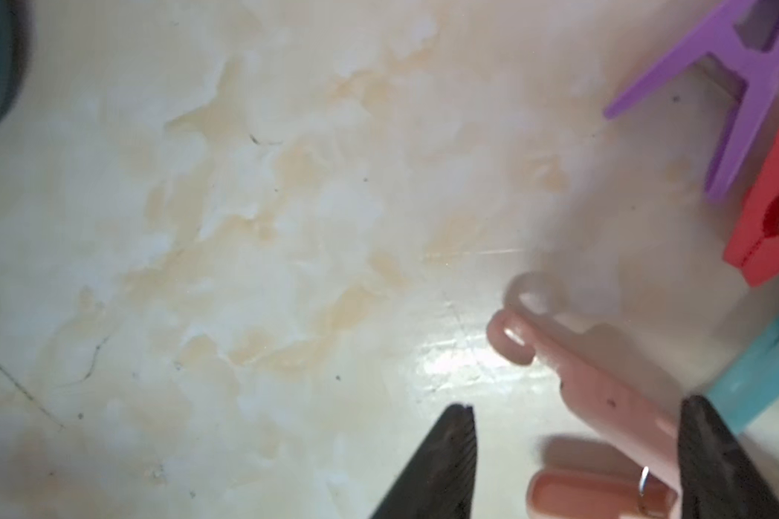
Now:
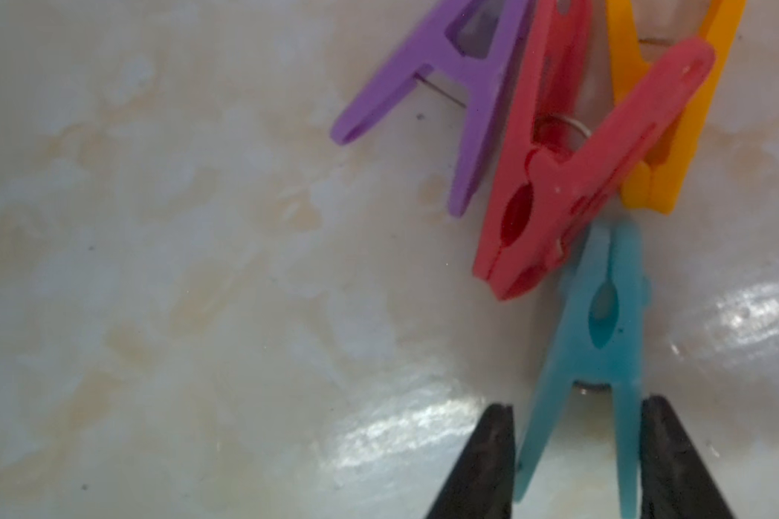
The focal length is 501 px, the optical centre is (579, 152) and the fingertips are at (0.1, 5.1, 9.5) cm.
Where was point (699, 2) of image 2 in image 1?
out of view
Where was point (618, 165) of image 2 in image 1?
out of view
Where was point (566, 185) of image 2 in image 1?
out of view
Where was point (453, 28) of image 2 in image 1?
[738, 20]
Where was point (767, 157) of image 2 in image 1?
out of view
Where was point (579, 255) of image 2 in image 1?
out of view
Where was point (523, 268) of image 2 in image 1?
out of view
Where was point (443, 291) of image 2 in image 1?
[674, 264]
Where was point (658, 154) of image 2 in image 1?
out of view
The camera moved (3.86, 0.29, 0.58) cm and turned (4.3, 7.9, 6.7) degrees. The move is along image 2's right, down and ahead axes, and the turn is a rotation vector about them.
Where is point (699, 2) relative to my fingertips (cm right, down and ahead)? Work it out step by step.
Same point in image 1: out of view, so can't triangulate
Depth: about 10.2 cm
Right of the camera: about 2.5 cm
Down from the camera: about -2.8 cm
From the fingertips = (right, down, depth) - fingertips = (2.5, -2.8, 10.2) - (0.1, 5.1, 9.5) = (2.4, -7.9, 0.7) cm
Between the fingers? no
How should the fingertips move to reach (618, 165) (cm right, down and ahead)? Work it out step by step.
Same point in image 1: out of view, so can't triangulate
Depth: about 9.0 cm
Right of the camera = (x - centre x) * depth / focal length = (618 - 579) * 9.0 / 501 = 0.7 cm
Down from the camera = (y - centre y) * depth / focal length = (165 - 152) * 9.0 / 501 = 0.2 cm
From the fingertips = (right, down, depth) - fingertips = (0.7, 0.2, 9.0) - (0.1, 5.1, 9.5) = (0.6, -4.9, -0.5) cm
Between the fingers? no
